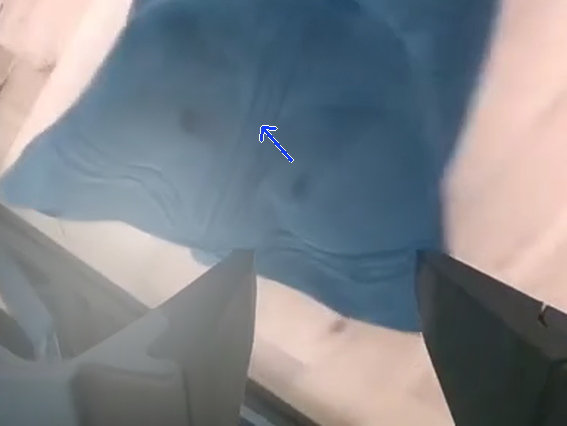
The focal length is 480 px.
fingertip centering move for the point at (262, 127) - 24 millimeters to the left and 12 millimeters up.
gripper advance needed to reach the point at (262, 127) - 98 millimeters.
